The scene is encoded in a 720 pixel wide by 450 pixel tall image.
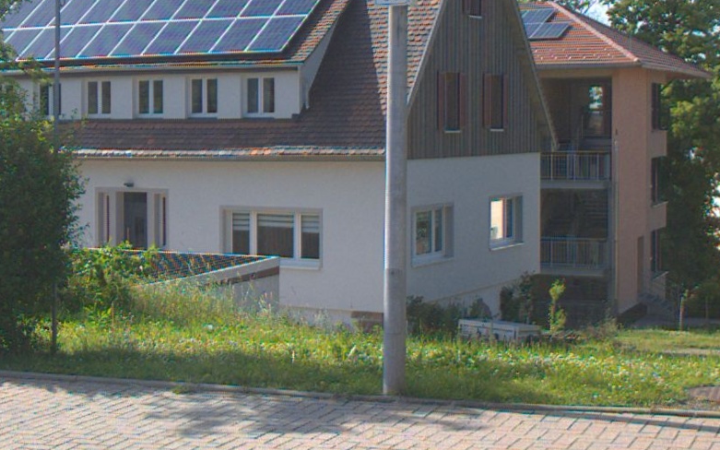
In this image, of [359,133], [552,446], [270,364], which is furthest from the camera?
[359,133]

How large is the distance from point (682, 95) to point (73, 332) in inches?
2728

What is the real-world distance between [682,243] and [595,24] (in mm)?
18159

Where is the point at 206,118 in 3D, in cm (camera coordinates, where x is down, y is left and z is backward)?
(-250, 379, -3657)

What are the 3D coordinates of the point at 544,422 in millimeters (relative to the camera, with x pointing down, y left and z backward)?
(1092, -1061, -8894)

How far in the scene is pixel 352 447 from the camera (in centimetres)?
825

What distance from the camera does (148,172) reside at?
1458 inches

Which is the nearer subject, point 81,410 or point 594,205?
point 81,410

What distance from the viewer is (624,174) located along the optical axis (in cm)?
5796

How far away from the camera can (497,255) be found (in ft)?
133

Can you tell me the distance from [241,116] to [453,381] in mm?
26522

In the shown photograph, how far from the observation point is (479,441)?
27.1ft

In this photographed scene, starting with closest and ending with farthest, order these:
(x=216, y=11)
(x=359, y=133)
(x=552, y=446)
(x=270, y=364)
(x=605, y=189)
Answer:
(x=552, y=446) → (x=270, y=364) → (x=359, y=133) → (x=216, y=11) → (x=605, y=189)

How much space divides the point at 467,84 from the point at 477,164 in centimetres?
209

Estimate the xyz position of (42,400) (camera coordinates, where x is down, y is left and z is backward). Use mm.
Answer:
(1110, 2089, -9715)

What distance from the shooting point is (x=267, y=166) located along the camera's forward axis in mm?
35436

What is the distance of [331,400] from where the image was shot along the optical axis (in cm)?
966

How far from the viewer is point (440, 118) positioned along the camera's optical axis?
36558 millimetres

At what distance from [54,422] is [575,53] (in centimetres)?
5042

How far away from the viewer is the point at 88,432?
8754 mm

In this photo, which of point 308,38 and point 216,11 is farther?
point 216,11

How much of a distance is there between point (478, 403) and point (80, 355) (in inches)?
139

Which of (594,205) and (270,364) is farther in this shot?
(594,205)
